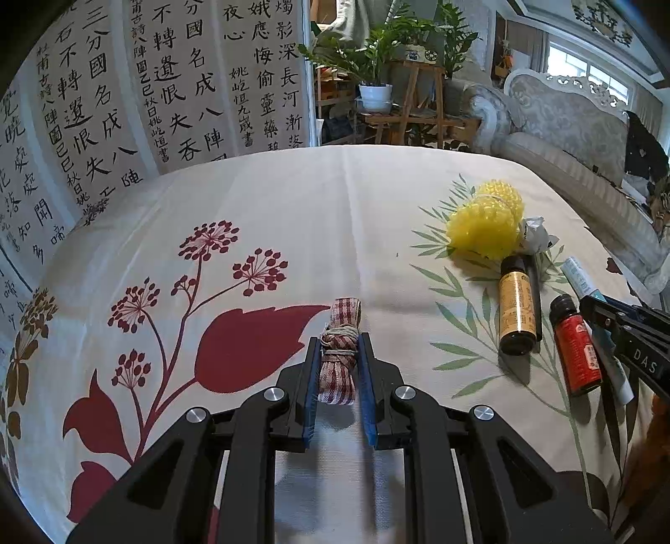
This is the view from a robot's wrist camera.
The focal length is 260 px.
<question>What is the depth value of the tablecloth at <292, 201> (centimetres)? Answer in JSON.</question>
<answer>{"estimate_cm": 23.1}</answer>
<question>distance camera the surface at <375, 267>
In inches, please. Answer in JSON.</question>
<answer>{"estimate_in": 6.8}</answer>
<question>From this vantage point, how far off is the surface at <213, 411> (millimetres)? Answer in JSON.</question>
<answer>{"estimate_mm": 109}</answer>
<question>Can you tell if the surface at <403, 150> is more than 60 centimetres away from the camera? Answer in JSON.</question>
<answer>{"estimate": false}</answer>
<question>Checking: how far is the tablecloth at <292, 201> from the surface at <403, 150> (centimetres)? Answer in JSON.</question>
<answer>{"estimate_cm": 19.5}</answer>
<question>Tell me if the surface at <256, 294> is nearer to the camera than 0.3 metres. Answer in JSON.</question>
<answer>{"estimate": true}</answer>
